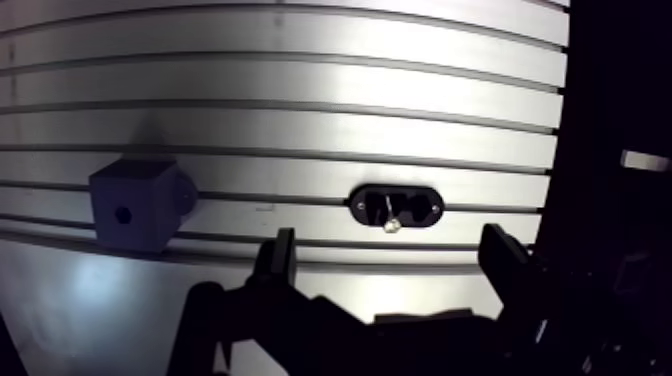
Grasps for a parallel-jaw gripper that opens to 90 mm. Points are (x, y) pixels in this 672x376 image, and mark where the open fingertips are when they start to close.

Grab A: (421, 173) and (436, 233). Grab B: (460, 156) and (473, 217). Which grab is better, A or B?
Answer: A

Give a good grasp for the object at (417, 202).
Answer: [[401, 175], [430, 234]]

